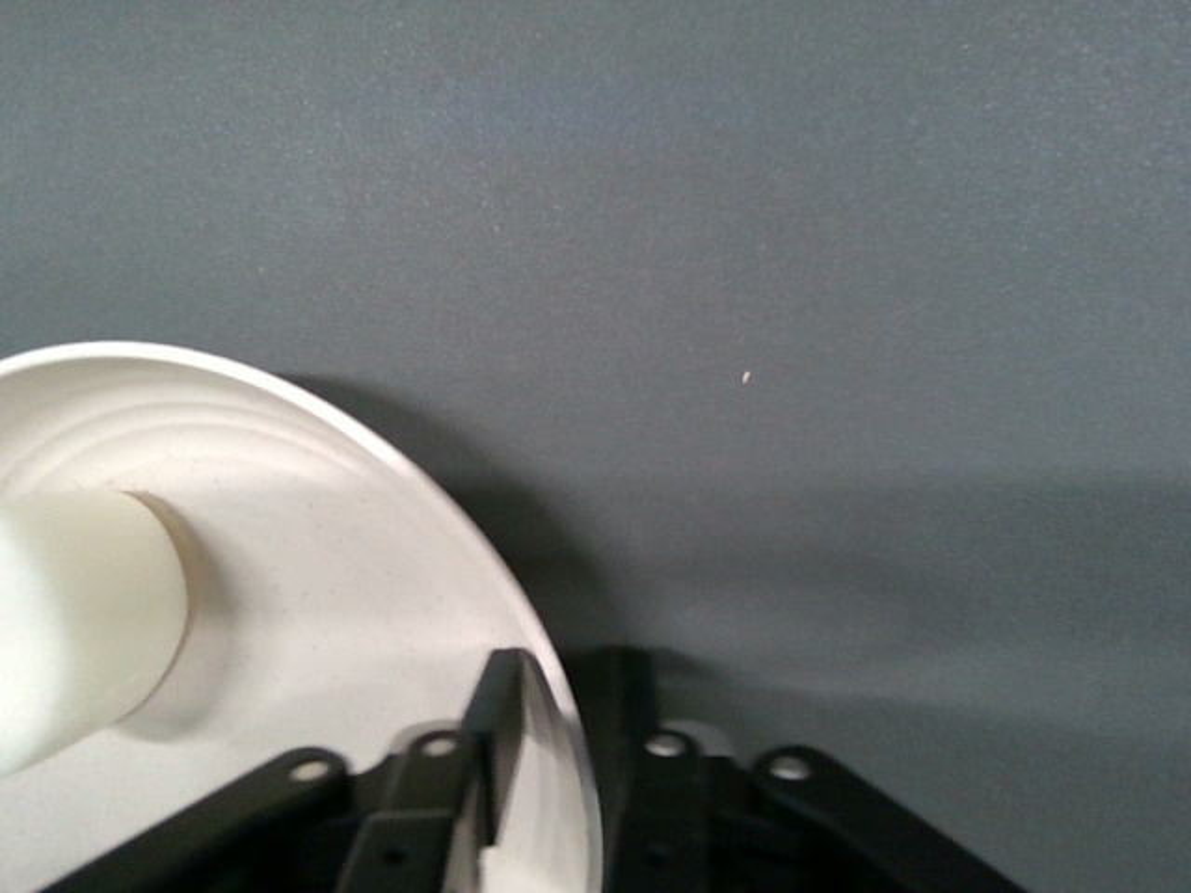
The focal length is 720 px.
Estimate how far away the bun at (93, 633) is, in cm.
15.5
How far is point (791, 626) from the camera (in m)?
0.15
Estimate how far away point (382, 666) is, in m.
0.17
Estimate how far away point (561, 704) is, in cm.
14.3
